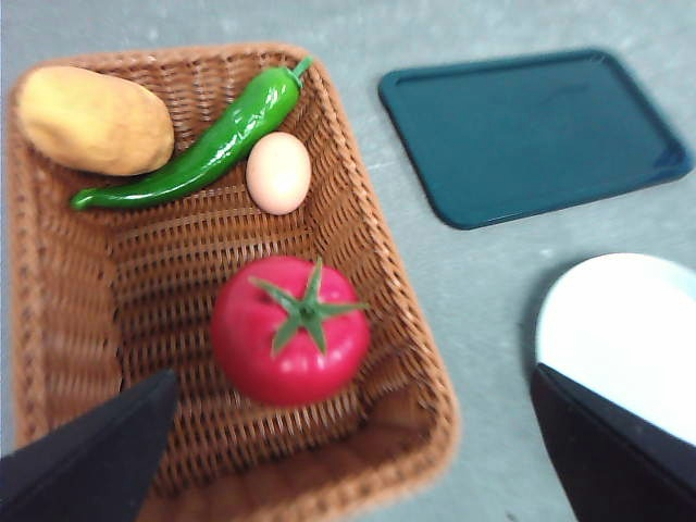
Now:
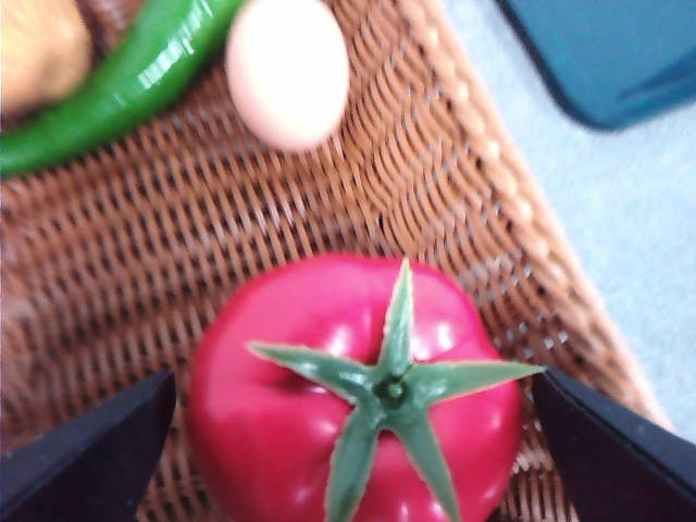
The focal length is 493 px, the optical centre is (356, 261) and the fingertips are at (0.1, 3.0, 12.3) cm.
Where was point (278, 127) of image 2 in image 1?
[269, 201]
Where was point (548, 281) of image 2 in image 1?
[392, 285]
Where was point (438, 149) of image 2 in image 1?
[351, 220]
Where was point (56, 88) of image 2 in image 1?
[154, 165]
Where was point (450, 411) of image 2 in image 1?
[332, 325]
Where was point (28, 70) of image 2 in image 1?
[149, 154]
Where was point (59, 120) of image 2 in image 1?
[152, 182]
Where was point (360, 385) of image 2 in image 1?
[294, 308]
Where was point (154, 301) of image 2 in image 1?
[188, 286]
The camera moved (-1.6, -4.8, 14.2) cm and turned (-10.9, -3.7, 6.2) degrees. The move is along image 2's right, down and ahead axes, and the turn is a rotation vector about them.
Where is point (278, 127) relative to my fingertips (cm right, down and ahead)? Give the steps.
In image 1: (269, 201)
Lens distortion: small
With the camera's turn undone = (269, 201) rotated by (10.9, 3.7, -6.2) degrees = (287, 112)
Shift in y = 112 - 127 = -15 px
Pixels from centre = 112 - 261 = -149 px
Depth = (focal length * move down - pixels from centre * move ahead) / shift = (493 * (-4.8) - (-149) * 14.2) / (-15) = (-2366.4 - (-2115.8)) / (-15) = -250.6 / (-15) = 16.7 cm
Right of the camera = (x - centre x) * depth / focal length = (278 - 356) * 16.7 / 493 = -2.6 cm
Down from the camera = (y - centre y) * depth / focal length = (127 - 261) * 16.7 / 493 = -4.5 cm
From the fingertips = (right, down, depth) - fingertips = (-2.6, -4.5, 16.7) - (0.1, 3.0, 12.3) = (-2.7, -7.5, 4.4) cm
Between the fingers? no
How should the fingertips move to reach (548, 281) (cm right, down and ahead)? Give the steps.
In image 1: (392, 285)
Lens distortion: small
With the camera's turn undone = (392, 285) rotated by (10.9, 3.7, -6.2) degrees = (422, 185)
Shift in x = 422 - 548 = -126 px
Pixels from centre = 422 - 356 = 66 px
Depth = (focal length * move right - pixels from centre * move ahead) / shift = (493 * (-1.6) - 66 * 14.2) / (-126) = (-788.8 - 937.2) / (-126) = -1726 / (-126) = 13.7 cm
Right of the camera = (x - centre x) * depth / focal length = (548 - 356) * 13.7 / 493 = 5.3 cm
Down from the camera = (y - centre y) * depth / focal length = (281 - 261) * 13.7 / 493 = 0.6 cm
From the fingertips = (right, down, depth) - fingertips = (5.3, 0.6, 13.7) - (0.1, 3.0, 12.3) = (5.2, -2.4, 1.4) cm
Between the fingers? no
